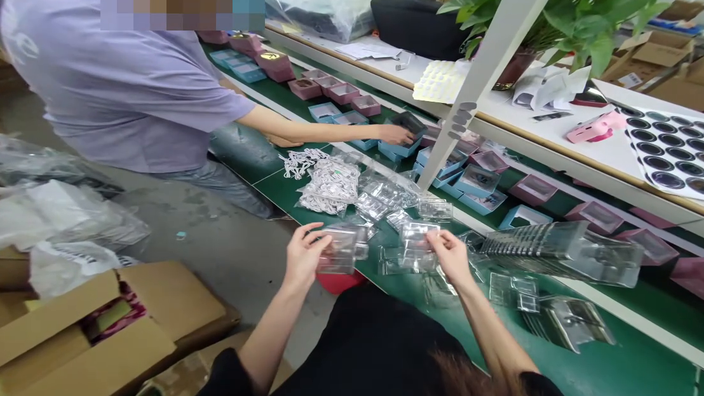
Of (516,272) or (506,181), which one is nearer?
(516,272)

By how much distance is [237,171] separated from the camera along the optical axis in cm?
101.2

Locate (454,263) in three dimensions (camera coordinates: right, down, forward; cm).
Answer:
(17.0, 14.6, 31.5)

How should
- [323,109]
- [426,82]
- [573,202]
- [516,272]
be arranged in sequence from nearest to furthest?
1. [426,82]
2. [516,272]
3. [573,202]
4. [323,109]

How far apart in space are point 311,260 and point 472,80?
1.565 feet

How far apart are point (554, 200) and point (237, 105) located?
1.186 meters

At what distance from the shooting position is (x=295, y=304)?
0.344 metres

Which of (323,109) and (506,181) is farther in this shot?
(323,109)

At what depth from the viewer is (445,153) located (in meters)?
0.469

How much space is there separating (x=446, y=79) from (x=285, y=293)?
0.628m

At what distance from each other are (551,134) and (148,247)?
8.218 ft

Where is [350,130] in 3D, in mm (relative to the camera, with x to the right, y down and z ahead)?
(-4, -268, 599)

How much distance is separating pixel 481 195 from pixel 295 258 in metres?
0.656

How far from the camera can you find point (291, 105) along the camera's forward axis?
1382mm

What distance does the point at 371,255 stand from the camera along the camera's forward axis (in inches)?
24.65

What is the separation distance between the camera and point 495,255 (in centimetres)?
53.3

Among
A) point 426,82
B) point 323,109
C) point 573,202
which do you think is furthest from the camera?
point 323,109

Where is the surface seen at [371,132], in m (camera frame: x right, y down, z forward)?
(0.063, -0.270, 0.612)

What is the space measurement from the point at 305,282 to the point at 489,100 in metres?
0.581

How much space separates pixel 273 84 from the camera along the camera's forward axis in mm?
1371

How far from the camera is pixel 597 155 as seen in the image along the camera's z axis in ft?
0.899

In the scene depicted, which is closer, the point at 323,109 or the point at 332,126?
the point at 332,126

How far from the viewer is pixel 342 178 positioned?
2.355 ft
